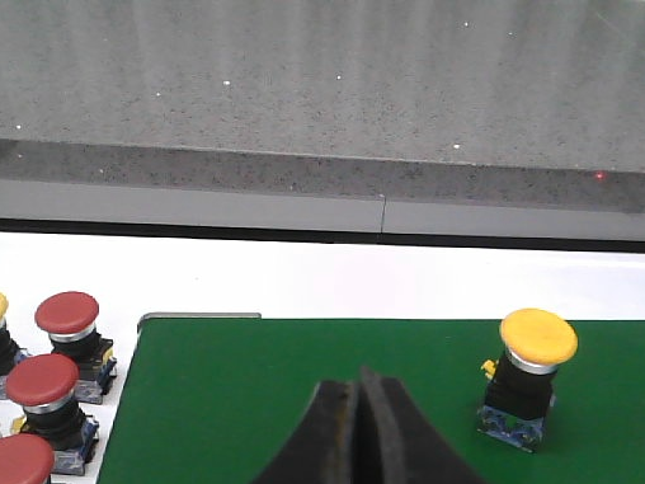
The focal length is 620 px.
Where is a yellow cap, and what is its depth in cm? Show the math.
Pixel: (538, 336)
Edges: (502, 337), (577, 337)
Size in pixels = 577 − 502 = 75 px
Real size ≈ 3.8 cm
Distance from the camera = focal length × real size / size in pixels = 620 × 3.8 / 75 = 31.4 cm
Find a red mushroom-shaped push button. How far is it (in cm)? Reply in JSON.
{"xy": [12, 470], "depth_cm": 31.1}
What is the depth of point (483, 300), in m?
0.560
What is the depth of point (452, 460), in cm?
8.5
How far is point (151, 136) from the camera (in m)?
0.553
